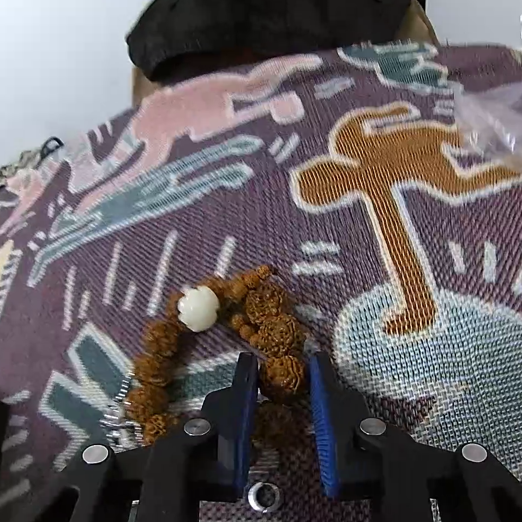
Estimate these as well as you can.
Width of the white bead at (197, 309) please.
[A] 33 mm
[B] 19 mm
B
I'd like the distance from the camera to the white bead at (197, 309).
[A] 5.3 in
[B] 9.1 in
A
